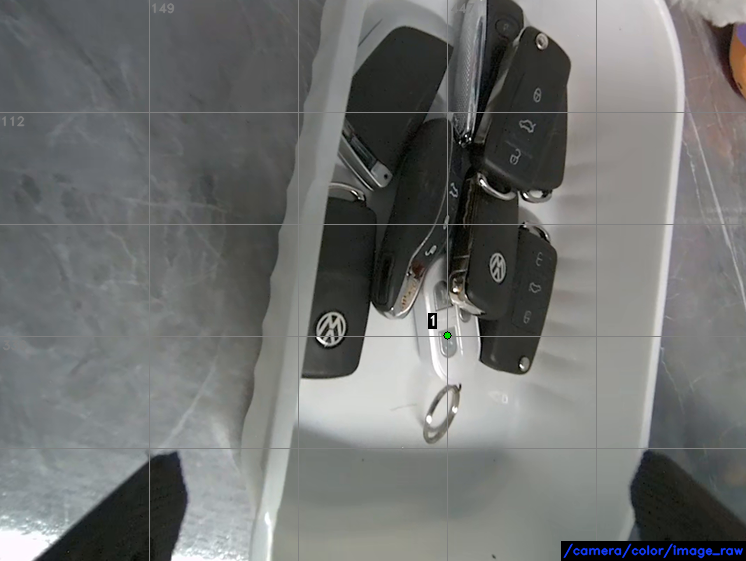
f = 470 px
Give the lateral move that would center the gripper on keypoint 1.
right by 1.3 cm

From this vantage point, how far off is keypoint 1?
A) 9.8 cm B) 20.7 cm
B)

